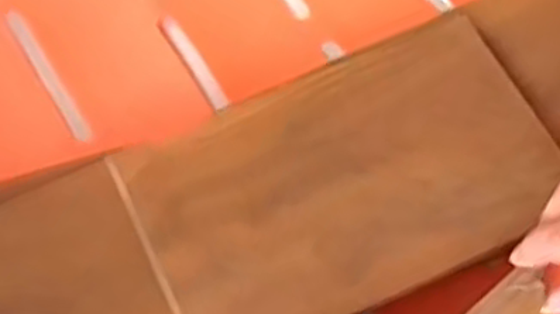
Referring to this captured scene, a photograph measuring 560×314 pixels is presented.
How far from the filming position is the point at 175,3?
70.8 centimetres

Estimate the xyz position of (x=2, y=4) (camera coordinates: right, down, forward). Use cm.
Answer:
(-22.5, -12.4, 71.2)

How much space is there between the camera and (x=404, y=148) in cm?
55.6

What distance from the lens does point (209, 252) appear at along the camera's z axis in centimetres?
52.2

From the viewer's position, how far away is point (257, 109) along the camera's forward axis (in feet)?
1.894

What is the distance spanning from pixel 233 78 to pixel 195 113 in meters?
0.040

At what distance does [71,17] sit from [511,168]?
1.196 ft

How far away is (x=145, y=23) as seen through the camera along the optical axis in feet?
2.293

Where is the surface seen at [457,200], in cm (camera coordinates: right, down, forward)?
(10.8, 2.7, 54.2)

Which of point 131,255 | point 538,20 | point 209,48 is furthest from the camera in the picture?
point 209,48

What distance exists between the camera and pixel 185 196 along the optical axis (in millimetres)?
542

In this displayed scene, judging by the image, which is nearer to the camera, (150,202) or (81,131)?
(150,202)

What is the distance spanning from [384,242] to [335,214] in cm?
3.4

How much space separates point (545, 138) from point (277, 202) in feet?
0.569

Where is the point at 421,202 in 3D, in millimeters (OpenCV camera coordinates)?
(86, 28, 541)

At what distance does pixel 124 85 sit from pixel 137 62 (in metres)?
0.022

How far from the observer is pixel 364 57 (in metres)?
0.593

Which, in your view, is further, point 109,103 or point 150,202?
point 109,103

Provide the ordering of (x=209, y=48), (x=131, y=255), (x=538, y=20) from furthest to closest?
(x=209, y=48) → (x=538, y=20) → (x=131, y=255)

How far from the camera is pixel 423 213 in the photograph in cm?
53.9

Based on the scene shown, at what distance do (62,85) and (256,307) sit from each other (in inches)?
10.73

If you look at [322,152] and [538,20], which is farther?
[538,20]

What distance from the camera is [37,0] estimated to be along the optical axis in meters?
0.712
